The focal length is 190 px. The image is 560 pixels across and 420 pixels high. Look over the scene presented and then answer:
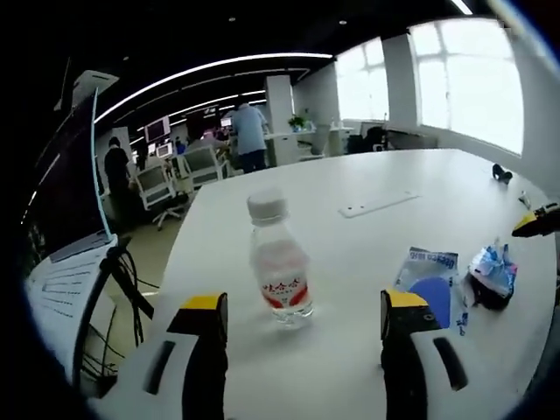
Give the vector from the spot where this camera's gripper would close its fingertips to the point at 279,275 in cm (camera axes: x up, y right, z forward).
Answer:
(-0.1, -1.3, 3.0)

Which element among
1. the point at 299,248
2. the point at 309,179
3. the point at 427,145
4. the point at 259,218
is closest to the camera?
the point at 259,218

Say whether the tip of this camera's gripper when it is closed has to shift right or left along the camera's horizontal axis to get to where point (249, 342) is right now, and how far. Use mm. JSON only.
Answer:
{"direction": "left", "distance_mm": 60}

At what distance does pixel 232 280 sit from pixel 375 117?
3.791 m

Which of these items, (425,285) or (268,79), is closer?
(425,285)

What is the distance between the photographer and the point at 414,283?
228mm

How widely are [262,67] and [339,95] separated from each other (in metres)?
2.259

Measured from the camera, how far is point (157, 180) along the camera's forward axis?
2057 mm

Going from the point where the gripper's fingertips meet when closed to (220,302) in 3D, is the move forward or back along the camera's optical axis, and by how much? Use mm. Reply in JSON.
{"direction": "back", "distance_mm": 34}

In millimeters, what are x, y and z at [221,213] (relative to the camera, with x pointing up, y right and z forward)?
(5, -231, 534)

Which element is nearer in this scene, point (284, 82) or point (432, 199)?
point (432, 199)

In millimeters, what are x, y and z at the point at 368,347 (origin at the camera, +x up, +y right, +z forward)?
(-160, 86, 171)

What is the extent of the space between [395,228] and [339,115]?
14.859 feet

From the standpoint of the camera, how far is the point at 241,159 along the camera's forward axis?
234.6 cm

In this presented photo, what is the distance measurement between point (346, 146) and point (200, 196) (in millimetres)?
2561

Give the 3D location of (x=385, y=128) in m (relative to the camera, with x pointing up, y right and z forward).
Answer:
(1.531, 1.536, 2.728)

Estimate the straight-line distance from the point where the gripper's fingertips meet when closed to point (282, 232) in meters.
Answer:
0.046

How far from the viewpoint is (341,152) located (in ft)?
9.933

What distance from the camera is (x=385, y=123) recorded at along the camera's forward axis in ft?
9.233

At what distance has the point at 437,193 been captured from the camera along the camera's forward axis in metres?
0.494

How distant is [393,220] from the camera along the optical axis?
0.400 m

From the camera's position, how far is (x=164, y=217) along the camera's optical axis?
2432 millimetres

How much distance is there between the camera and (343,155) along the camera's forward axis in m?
2.993

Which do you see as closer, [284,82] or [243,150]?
[243,150]

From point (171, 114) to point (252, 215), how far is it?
610.9cm

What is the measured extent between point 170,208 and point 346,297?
3147 mm

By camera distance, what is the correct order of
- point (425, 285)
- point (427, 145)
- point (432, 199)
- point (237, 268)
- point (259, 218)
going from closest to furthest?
point (259, 218), point (425, 285), point (237, 268), point (432, 199), point (427, 145)
